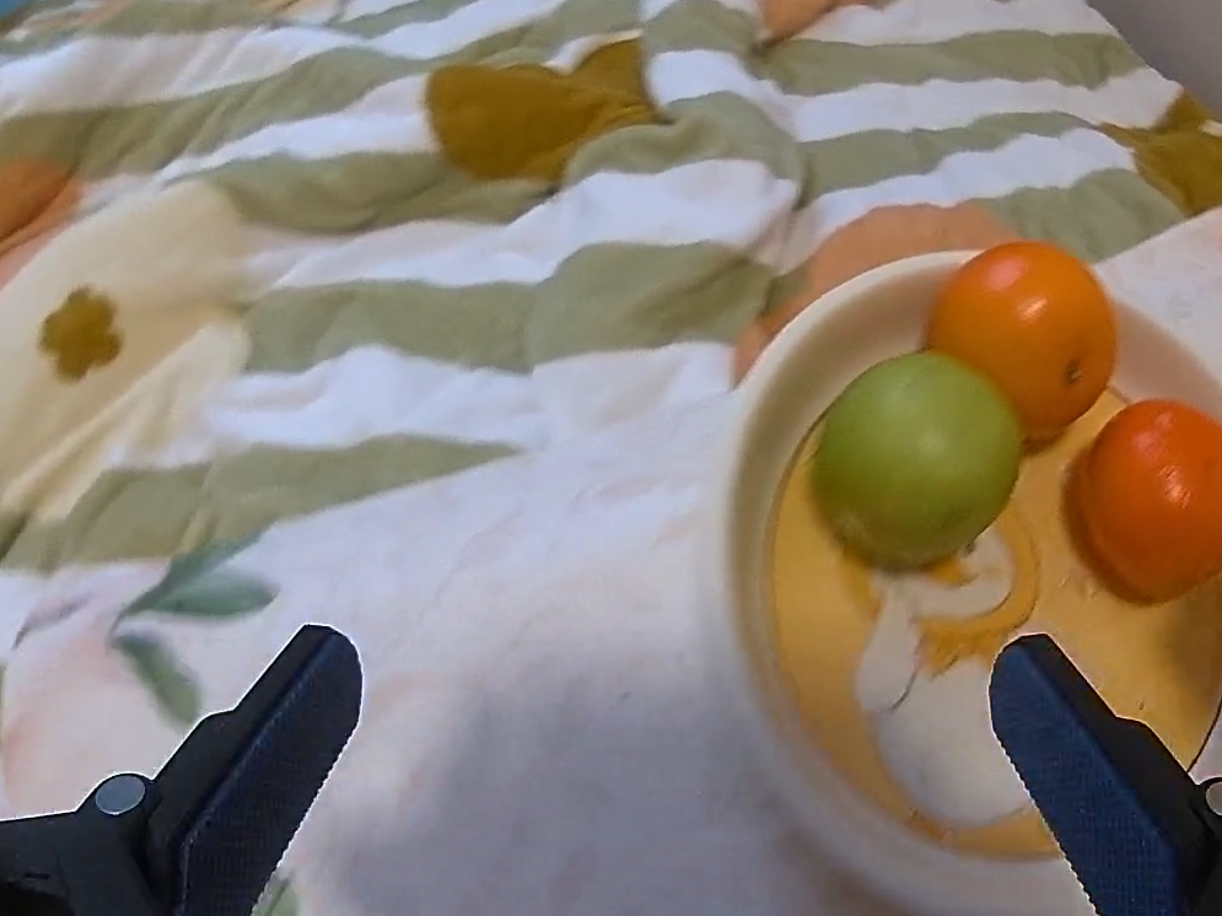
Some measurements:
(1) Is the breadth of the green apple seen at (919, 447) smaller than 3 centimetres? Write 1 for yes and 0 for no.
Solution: 0
